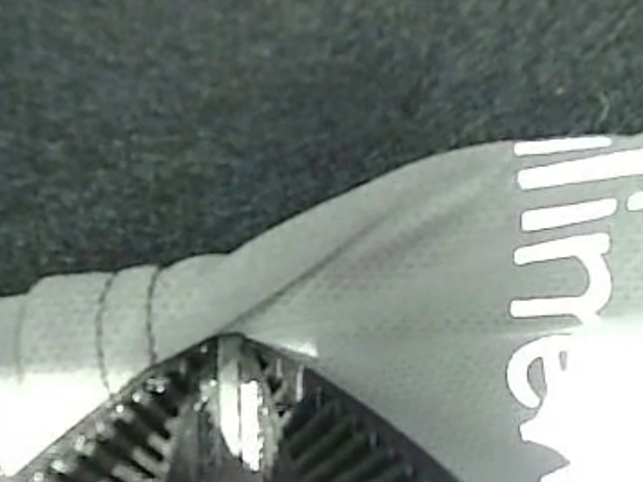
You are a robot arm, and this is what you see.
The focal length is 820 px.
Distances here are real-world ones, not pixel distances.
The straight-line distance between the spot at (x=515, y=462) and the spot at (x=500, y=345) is 2.0 centimeters.
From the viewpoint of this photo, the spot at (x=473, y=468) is 13.6 centimeters away.
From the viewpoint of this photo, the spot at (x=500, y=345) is 13.4 centimeters away.
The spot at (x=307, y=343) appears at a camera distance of 13.2 centimeters.
